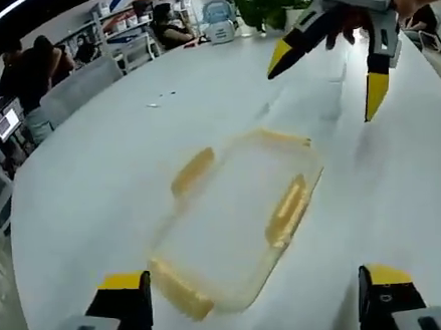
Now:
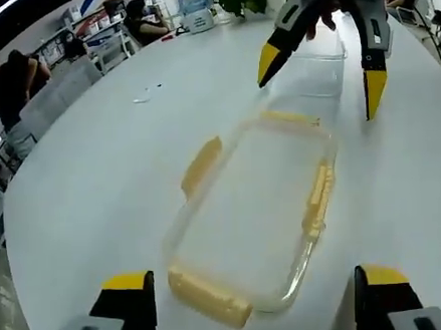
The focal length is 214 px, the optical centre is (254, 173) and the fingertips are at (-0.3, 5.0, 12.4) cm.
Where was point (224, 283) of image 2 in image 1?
[193, 279]
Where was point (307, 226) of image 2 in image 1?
[272, 238]
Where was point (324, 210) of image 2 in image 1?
[295, 225]
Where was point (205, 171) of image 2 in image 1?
[195, 178]
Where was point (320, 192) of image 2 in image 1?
[291, 207]
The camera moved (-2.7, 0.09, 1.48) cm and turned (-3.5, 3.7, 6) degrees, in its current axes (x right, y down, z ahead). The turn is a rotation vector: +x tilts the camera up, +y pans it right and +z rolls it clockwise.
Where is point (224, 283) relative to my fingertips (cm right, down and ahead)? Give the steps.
Same point in image 1: (193, 279)
Lens distortion: too large to triangulate
Estimated depth ≈ 13.6 cm
Right of the camera ≈ -2.1 cm
Down from the camera ≈ 7.8 cm
Offset = (right, down, depth) - fingertips = (-2.1, 7.8, 13.6) - (-0.3, 5.0, 12.4) = (-1.8, 2.8, 1.2) cm
Would the fingertips close on that exact spot? no
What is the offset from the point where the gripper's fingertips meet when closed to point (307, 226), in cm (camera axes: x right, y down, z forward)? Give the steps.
Same point in image 1: (272, 238)
Lens distortion: small
Corrected for the turn = (272, 238) rotated by (3.5, -3.7, -6) degrees = (264, 222)
Parallax in x = 264 - 307 = -43 px
Pixels from centre = 264 - 254 = 10 px
Depth = (focal length * move right - pixels from centre * move ahead) / parallax = (214 * (-2.7) - 10 * 1.48) / (-43) = (-577.8 - 14.8) / (-43) = -592.6 / (-43) = 13.8 cm
Right of the camera ≈ 3.6 cm
Down from the camera ≈ 3.6 cm
Offset = (right, down, depth) - fingertips = (3.6, 3.6, 13.8) - (-0.3, 5.0, 12.4) = (3.9, -1.4, 1.4) cm
Would the fingertips close on that exact spot? maybe
